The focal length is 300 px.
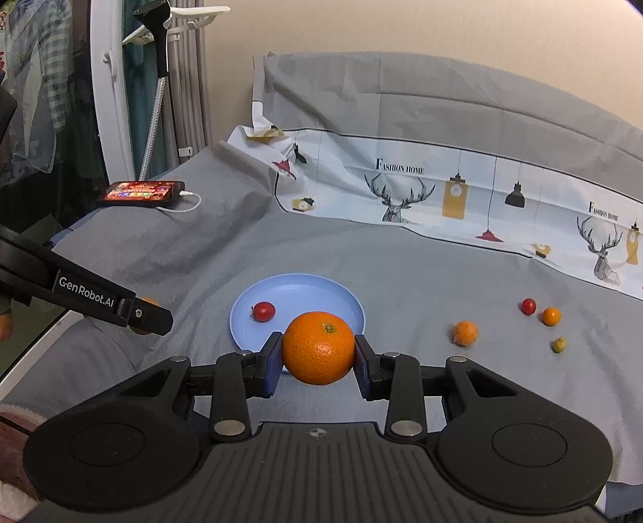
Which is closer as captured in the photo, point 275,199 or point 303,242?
point 303,242

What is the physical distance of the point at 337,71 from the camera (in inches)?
26.74

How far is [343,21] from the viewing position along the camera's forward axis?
689 millimetres

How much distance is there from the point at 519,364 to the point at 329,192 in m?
0.626

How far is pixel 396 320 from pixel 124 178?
1.159 metres

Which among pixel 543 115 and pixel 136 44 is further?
pixel 136 44

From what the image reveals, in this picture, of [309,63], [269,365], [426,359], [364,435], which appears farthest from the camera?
[309,63]

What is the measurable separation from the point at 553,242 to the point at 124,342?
92.7cm

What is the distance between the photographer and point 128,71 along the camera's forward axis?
0.746 metres

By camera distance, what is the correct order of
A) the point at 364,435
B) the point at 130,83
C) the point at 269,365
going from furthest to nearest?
the point at 130,83, the point at 269,365, the point at 364,435

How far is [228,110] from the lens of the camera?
3.341 ft

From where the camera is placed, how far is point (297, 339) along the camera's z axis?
0.121 metres

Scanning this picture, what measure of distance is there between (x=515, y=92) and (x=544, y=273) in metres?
0.455

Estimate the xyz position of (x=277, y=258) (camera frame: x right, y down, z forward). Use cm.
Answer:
(-8.4, -2.3, 58.7)

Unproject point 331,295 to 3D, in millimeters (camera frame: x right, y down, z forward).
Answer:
(19, 42, 488)

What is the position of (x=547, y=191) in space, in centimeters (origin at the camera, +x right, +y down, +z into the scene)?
(58.7, -20.2, 59.1)

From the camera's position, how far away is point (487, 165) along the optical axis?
0.641 m

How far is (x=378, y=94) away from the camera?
0.667 m

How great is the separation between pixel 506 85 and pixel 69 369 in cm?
101.8

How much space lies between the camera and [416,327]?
44.6 cm

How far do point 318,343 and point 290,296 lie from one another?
14.75 inches

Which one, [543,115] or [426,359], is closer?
[426,359]

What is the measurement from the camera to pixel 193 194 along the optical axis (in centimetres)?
45.9
